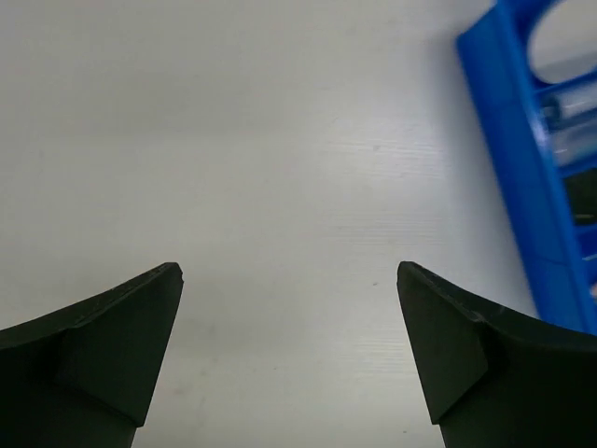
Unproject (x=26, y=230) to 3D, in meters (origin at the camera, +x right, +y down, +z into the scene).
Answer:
(-0.292, 0.001, 0.383)

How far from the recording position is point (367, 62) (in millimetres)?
392

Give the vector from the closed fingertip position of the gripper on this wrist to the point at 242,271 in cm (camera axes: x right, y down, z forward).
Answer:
(-5.8, 2.9, 24.9)

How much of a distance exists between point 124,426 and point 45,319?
1.55 inches

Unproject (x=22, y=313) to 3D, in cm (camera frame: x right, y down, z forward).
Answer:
(-29.9, 9.0, 38.8)

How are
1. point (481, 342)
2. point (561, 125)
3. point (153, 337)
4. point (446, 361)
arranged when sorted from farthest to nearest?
point (561, 125) → point (153, 337) → point (446, 361) → point (481, 342)

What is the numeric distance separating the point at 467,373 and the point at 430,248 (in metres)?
0.34

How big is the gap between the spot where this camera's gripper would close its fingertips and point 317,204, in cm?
25.5

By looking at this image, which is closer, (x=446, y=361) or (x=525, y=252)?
(x=446, y=361)

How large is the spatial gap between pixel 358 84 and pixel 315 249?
0.18 metres

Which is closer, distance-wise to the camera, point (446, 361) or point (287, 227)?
point (446, 361)

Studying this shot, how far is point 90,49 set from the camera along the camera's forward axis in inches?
14.81

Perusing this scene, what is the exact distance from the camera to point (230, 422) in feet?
1.34

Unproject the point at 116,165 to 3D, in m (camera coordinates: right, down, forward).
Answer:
(-0.196, -0.067, 0.385)

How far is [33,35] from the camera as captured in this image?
37.3 centimetres

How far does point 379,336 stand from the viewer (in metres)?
0.41

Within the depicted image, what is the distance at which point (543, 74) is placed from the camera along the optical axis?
1.191ft

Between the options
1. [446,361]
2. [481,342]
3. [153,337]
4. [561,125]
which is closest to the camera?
[481,342]

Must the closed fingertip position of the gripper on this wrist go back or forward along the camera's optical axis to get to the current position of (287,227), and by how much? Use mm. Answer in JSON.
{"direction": "forward", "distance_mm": 249}

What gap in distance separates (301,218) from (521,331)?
32.9cm

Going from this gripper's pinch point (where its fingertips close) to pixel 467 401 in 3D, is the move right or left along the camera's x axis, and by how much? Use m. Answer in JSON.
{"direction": "right", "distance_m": 0.047}

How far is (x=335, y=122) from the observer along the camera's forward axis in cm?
39.5

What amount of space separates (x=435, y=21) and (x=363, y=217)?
225 millimetres

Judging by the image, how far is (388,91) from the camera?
0.40m

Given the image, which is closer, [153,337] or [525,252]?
[153,337]

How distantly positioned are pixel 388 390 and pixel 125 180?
374mm

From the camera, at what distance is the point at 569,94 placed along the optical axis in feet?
1.19
